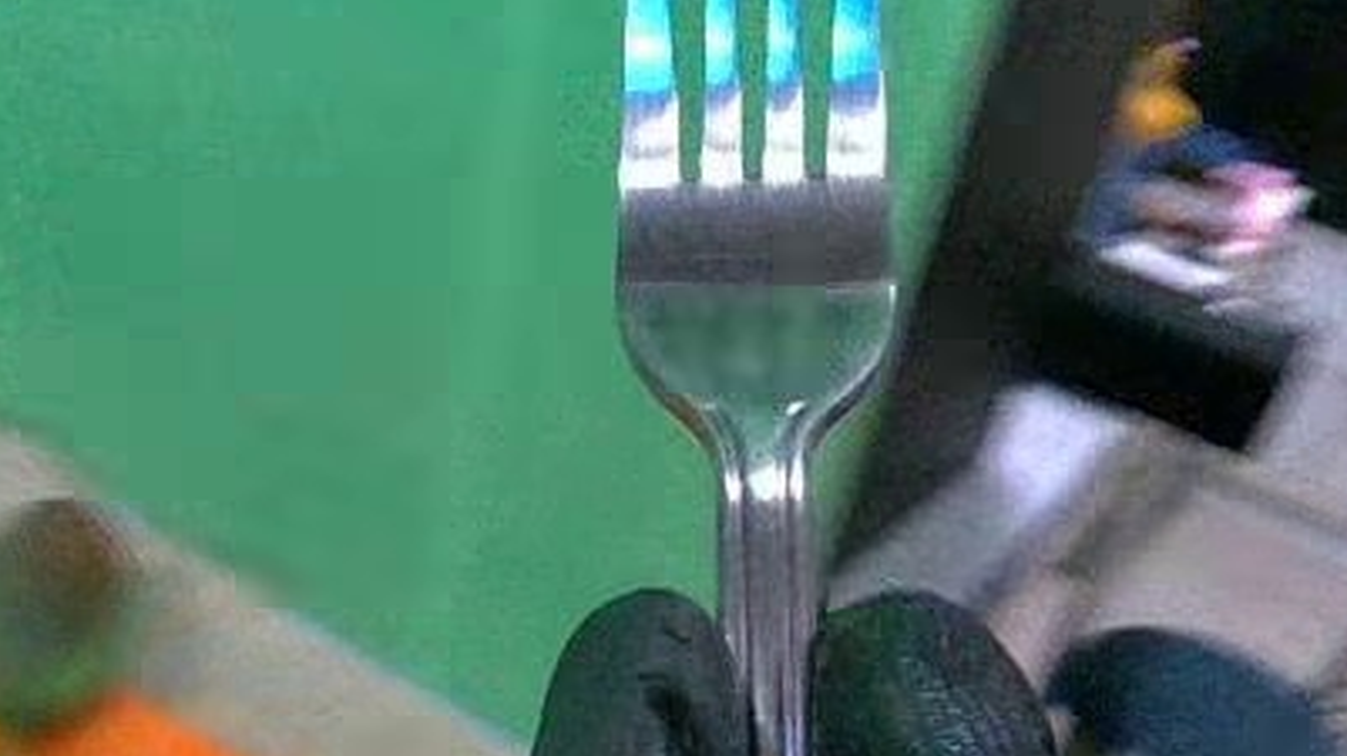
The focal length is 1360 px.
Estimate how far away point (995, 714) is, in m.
0.076
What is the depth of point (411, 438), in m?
0.296
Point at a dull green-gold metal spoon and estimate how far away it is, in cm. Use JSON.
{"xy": [41, 606], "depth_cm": 31.0}
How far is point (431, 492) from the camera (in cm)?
29.8
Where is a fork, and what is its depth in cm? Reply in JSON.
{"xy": [757, 283], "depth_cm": 11.5}
